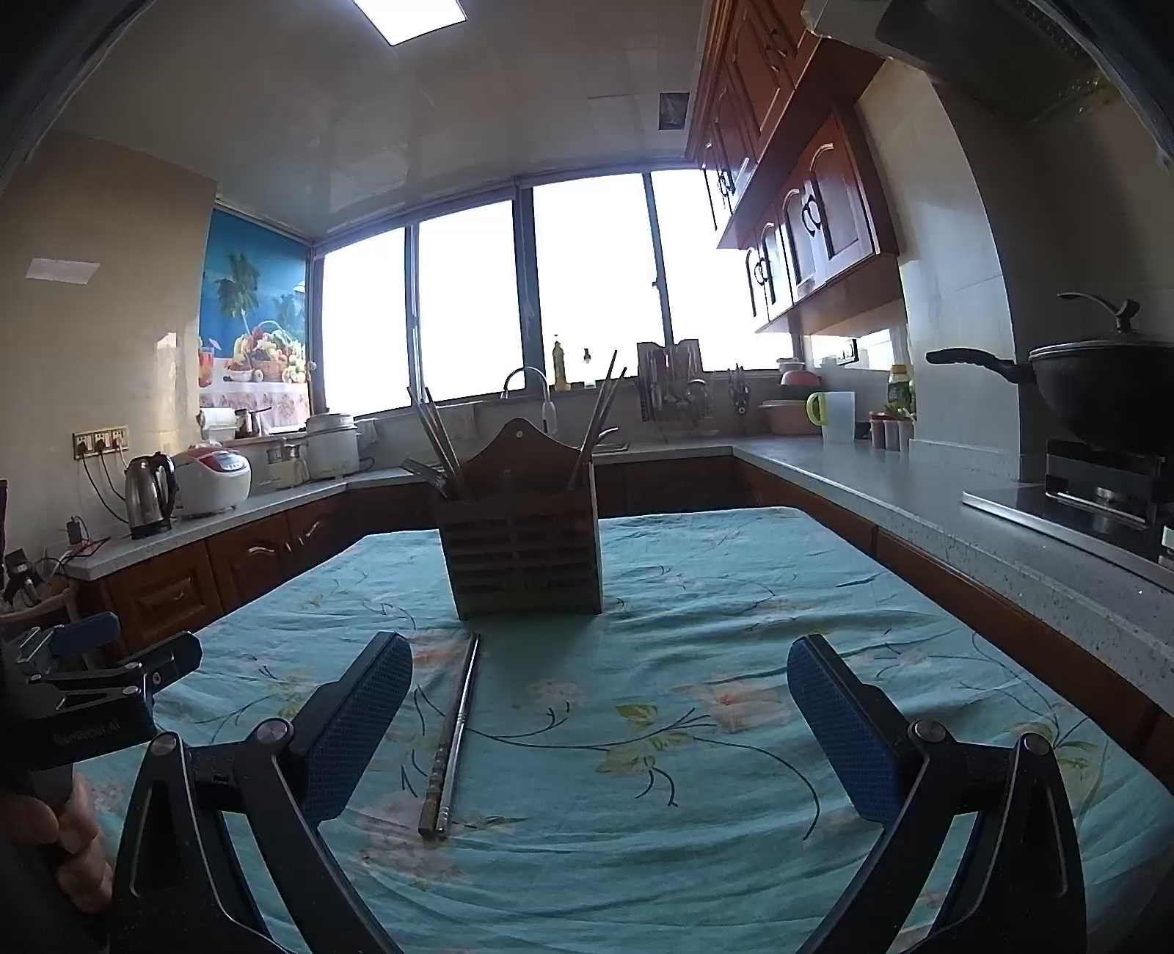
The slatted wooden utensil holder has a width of 148 millimeters.
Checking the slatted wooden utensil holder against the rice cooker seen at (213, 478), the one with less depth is the slatted wooden utensil holder.
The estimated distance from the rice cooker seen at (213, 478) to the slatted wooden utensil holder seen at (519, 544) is 1242 millimeters.
